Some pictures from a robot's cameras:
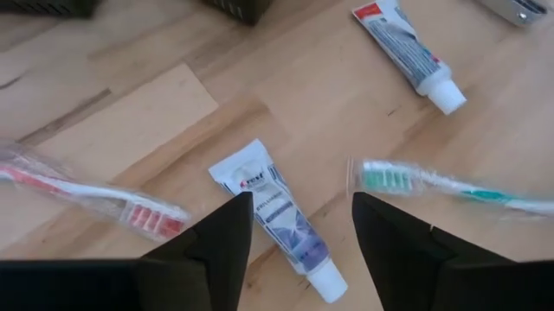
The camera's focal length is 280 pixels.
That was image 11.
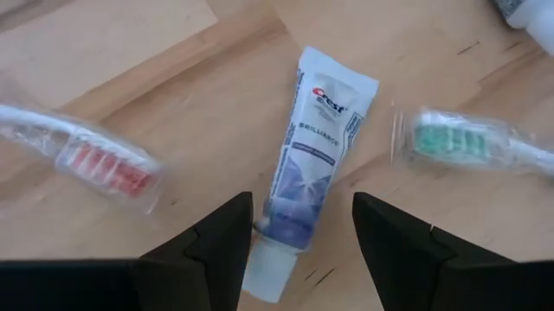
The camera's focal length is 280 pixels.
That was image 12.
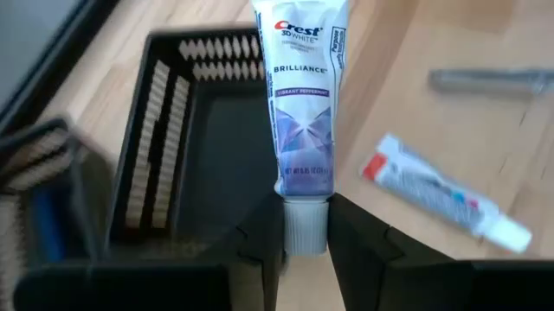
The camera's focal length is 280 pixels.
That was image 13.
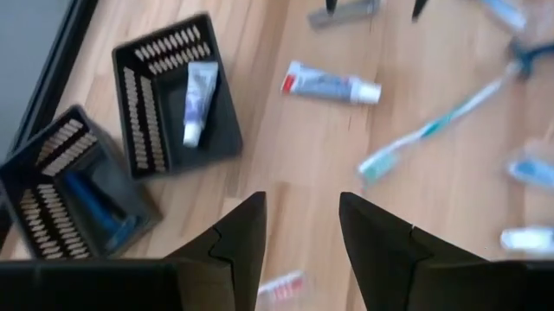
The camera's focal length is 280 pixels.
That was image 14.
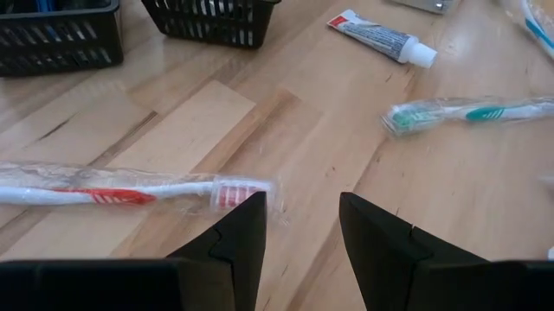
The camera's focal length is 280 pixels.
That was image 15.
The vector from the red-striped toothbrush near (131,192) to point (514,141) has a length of 28 cm.
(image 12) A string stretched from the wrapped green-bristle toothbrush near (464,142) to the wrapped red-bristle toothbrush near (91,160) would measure 15 cm.
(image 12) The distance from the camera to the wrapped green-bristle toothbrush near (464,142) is 11 cm.
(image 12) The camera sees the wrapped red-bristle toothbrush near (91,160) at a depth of 11 cm.
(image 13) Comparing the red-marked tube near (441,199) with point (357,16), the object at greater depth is point (357,16).
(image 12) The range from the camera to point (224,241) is 7 cm.
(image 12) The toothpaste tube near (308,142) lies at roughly 11 cm from the camera.
